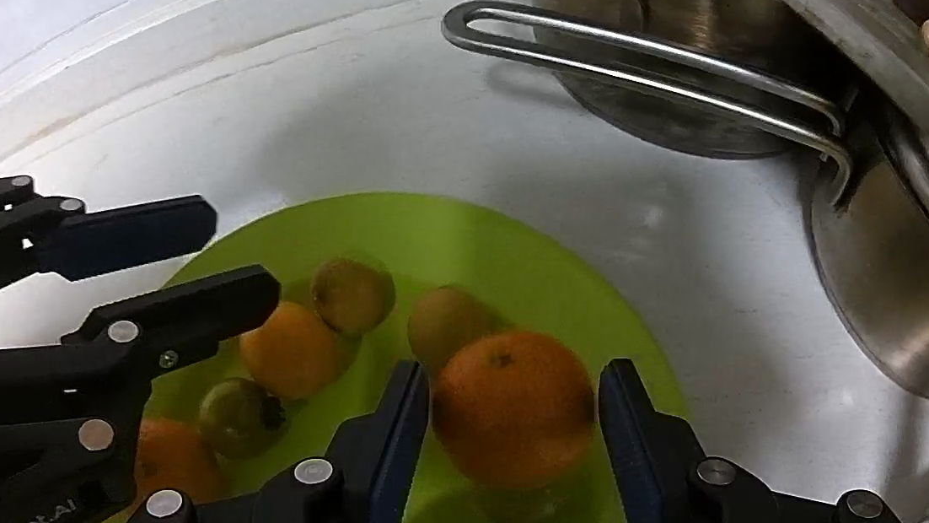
Say right or left: which way should the green fruit at (241, 419) move to be centred horizontally in this photo?
Right.
Please say whether the small orange at (512, 400) is narrow enough for gripper fingers that open to 0.05 m. (Y/N)
Y.
To reach the small orange at (512, 400), which way would the green fruit at (241, 419) need to slide across the image, right or left?
Right.
